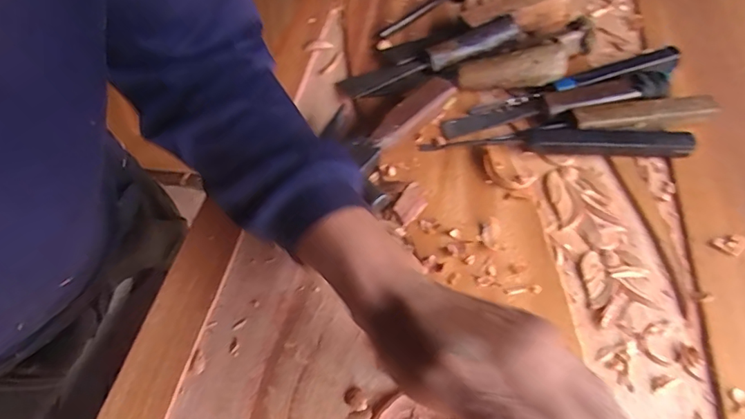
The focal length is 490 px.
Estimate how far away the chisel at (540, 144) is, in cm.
45.4
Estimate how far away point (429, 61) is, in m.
0.509
